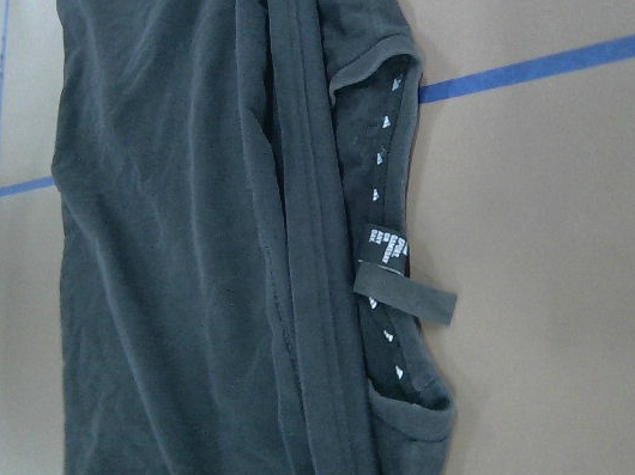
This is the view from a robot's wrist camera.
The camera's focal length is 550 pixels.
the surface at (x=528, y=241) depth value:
9.9 in
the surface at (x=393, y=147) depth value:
11.6 in
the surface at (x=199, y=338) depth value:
15.0 in
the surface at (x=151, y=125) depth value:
17.3 in
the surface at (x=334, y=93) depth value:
12.8 in
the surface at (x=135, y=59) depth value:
18.1 in
